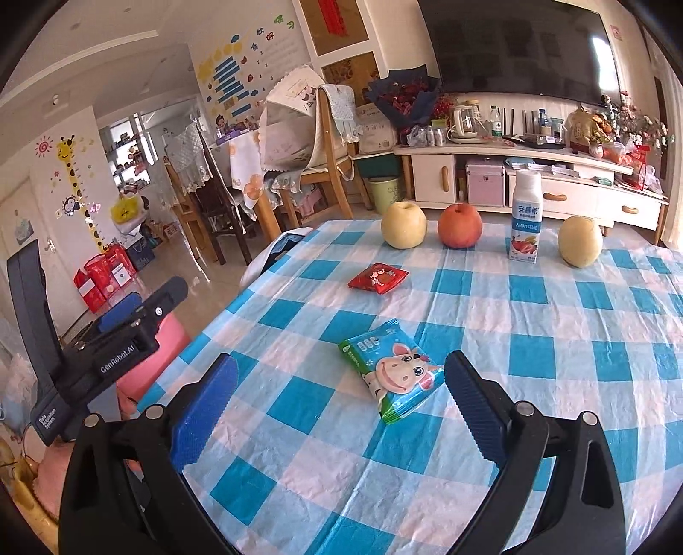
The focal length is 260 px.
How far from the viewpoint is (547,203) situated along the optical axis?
1042mm

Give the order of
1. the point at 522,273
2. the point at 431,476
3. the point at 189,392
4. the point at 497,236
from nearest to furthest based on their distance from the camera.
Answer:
the point at 189,392, the point at 431,476, the point at 522,273, the point at 497,236

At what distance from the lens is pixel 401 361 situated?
0.239 meters

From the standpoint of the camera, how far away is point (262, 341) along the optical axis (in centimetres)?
33.8

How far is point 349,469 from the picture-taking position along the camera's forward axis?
18.1 cm

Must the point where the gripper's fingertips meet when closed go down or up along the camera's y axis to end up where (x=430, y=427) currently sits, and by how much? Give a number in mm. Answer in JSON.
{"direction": "down", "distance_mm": 91}

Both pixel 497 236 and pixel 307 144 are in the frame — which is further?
pixel 307 144

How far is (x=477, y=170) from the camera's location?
1.155m

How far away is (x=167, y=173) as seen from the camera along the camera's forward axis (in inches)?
54.17

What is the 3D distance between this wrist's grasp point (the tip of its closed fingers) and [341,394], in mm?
142

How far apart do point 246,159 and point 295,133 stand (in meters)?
0.332

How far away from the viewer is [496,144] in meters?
1.096

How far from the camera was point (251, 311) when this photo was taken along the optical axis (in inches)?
15.80

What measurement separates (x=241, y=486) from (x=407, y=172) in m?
1.577

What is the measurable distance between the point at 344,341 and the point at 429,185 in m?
1.351

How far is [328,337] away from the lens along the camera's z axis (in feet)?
1.045

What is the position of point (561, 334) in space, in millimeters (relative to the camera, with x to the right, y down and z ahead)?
(249, 59, 219)

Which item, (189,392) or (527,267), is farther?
(527,267)

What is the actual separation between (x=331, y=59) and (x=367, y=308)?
190.1 centimetres

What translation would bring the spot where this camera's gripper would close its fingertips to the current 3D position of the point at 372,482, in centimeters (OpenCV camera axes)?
(2.3, 12.6, 3.8)

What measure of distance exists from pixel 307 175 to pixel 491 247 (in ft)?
4.276

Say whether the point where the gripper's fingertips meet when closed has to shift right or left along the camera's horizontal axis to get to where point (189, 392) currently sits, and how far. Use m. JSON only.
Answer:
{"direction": "left", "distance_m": 0.056}

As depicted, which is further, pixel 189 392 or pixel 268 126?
pixel 268 126

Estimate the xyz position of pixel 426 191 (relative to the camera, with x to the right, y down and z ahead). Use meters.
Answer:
(0.484, -0.529, 1.421)

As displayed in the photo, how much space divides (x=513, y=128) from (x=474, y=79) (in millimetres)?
381

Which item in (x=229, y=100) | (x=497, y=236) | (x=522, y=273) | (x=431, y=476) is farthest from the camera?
(x=229, y=100)

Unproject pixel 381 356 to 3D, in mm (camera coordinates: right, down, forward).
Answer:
(37, 73, 249)
